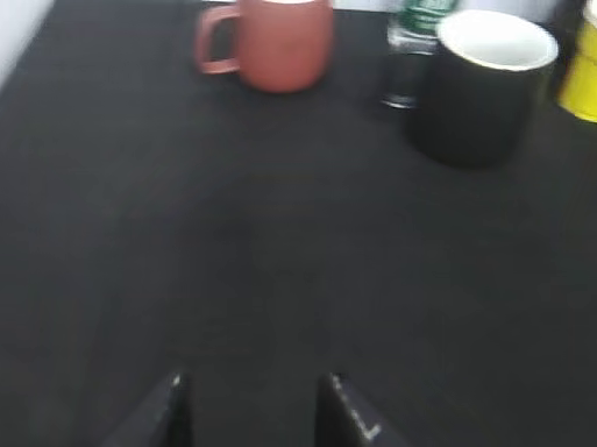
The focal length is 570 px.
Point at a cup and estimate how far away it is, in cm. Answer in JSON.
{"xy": [282, 35], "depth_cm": 46.5}
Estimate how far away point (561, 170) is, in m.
0.441
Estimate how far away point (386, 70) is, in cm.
53.2
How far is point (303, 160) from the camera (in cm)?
44.2
